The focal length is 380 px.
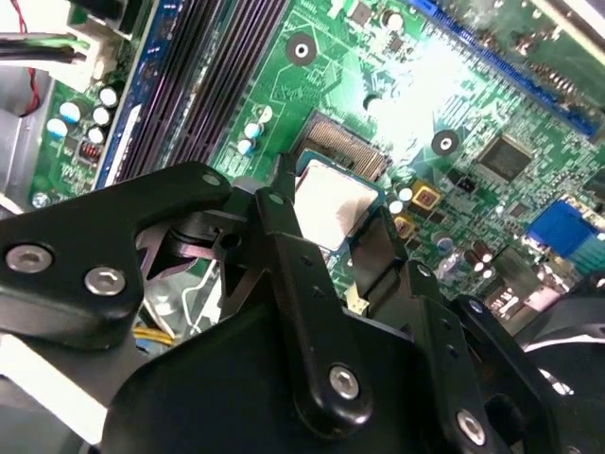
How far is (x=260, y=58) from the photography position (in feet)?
0.48

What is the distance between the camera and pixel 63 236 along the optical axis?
0.224ft

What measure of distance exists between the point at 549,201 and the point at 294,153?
12.9cm

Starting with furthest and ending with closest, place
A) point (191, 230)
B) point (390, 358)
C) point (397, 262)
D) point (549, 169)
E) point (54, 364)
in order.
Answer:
point (549, 169), point (397, 262), point (191, 230), point (390, 358), point (54, 364)

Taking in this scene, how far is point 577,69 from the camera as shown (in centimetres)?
9.8

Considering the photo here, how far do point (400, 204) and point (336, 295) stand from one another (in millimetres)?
103

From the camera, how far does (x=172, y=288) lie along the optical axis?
0.21 meters

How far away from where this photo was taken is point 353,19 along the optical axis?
0.465 feet

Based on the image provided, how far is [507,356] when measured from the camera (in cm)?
10.1

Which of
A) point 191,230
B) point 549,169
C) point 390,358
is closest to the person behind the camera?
point 390,358

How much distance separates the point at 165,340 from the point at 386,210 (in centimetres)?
13.9

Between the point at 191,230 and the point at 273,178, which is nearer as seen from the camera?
the point at 191,230

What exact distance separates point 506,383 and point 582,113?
4.02 inches

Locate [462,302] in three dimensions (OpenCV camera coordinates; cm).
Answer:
(5.1, 2.4, 11.7)

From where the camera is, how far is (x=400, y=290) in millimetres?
115

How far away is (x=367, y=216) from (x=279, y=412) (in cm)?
10.2

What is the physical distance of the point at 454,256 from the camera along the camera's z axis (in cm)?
20.0

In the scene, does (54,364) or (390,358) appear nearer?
(54,364)

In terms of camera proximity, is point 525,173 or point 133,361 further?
point 525,173

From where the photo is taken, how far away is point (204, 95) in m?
0.15

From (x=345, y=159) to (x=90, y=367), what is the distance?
0.13 metres

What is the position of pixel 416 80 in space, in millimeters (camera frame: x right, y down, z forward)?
(47, -59, 154)

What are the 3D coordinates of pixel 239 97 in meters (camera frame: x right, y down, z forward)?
(-0.026, -0.053, 0.155)
